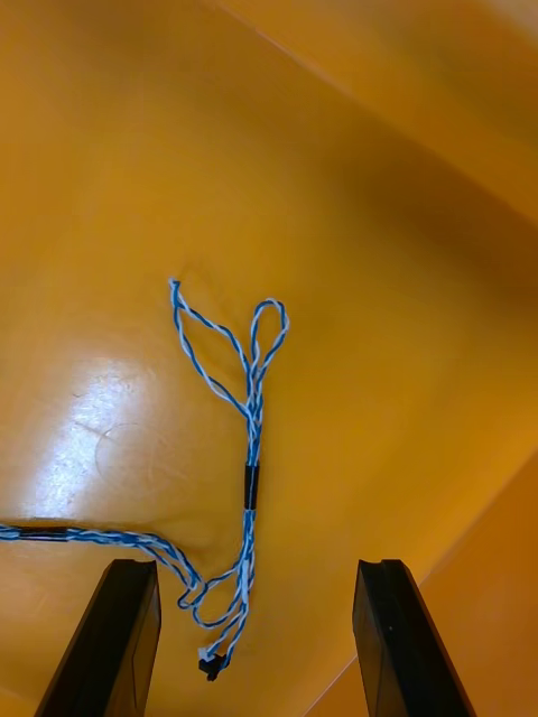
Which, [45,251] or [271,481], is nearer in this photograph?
[45,251]

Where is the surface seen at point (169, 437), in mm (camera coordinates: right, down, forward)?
(-35, 31, 174)

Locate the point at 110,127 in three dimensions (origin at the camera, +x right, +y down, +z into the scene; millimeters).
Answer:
(-49, -77, 146)

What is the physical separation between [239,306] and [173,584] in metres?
0.13

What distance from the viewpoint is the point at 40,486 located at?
0.597 feet

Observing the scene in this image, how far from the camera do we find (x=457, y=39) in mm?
137

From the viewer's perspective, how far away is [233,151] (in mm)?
147

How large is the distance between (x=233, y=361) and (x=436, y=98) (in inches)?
4.35

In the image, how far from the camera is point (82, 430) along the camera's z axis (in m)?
0.17

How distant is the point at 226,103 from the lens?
0.14 metres

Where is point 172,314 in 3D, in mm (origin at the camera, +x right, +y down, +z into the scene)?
(-32, -16, 161)

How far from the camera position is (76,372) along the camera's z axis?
16.8 cm

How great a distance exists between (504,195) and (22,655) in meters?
0.28

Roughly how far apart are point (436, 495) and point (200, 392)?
0.341ft

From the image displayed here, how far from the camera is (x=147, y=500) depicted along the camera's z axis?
0.18 metres

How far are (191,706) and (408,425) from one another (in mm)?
178

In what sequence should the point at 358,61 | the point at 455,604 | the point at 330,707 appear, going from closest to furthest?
the point at 358,61, the point at 455,604, the point at 330,707

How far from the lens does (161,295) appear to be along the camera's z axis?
0.16 metres

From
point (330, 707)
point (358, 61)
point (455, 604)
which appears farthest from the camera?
point (330, 707)

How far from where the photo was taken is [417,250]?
0.504 feet

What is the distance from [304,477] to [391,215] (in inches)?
4.10

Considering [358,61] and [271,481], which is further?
[271,481]

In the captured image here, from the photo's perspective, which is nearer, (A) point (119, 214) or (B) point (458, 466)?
(A) point (119, 214)
